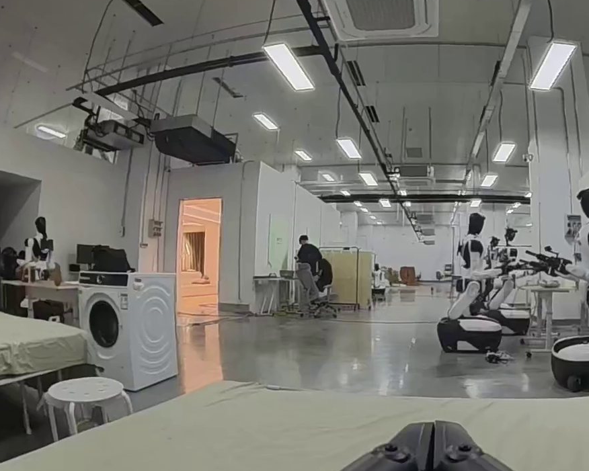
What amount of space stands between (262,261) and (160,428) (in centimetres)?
715.1

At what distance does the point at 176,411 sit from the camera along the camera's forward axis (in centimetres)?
107.1

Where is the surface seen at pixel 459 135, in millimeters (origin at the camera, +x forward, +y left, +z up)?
(8285, -3782, 2463)

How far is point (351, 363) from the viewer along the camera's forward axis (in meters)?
3.720

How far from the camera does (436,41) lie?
6375 millimetres

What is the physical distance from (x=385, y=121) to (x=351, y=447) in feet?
29.988

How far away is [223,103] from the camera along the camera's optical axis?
30.382 feet

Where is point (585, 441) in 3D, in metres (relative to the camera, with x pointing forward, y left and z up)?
(0.605, -0.633, -0.489)

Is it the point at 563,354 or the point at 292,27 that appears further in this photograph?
the point at 292,27

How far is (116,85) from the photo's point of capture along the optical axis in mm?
5765

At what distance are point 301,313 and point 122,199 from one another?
4.630 metres

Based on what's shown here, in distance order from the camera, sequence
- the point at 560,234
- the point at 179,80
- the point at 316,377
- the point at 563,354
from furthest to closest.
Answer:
the point at 179,80 > the point at 560,234 > the point at 316,377 > the point at 563,354

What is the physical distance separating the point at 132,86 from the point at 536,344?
273.01 inches

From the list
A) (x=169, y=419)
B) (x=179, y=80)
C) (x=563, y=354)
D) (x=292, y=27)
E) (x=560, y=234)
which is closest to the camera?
(x=169, y=419)

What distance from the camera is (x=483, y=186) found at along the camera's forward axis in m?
7.921

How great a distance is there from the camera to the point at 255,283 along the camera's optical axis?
7.877 meters

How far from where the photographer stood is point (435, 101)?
813.0 cm

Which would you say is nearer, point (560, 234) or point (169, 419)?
point (169, 419)

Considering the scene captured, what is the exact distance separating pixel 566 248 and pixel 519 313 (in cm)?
170.7

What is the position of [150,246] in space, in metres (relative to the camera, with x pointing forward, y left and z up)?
(8.157, 3.168, -0.189)

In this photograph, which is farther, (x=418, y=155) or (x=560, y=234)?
(x=418, y=155)

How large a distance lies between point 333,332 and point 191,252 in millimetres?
4261

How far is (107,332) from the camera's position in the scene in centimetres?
267.6
